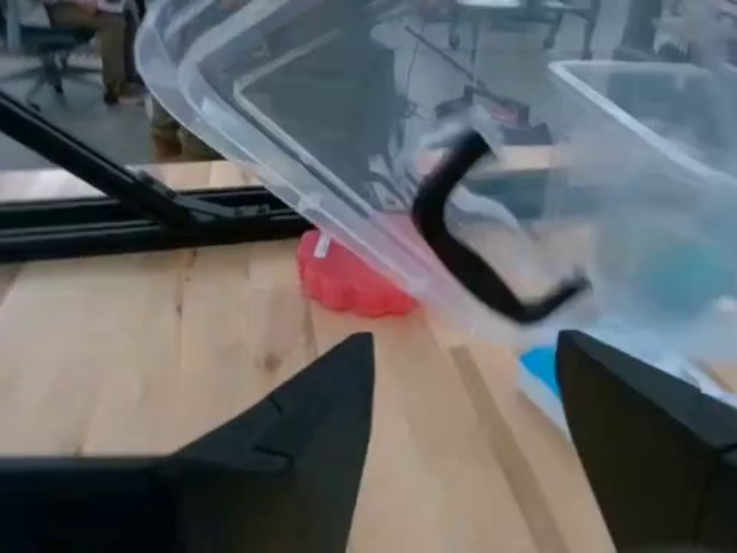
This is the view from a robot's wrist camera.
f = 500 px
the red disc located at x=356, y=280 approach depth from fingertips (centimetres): 26
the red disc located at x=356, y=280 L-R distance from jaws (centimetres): left: 6
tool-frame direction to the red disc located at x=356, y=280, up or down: down
